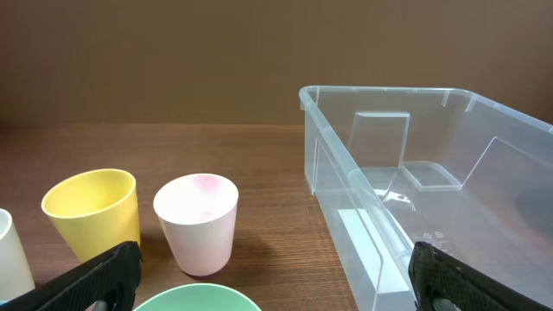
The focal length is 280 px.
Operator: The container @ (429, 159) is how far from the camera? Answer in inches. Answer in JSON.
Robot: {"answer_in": 19.4}
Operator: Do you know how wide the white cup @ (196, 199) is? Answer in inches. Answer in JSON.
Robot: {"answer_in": 2.5}
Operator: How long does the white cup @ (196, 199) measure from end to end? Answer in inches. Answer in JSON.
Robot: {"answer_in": 3.9}
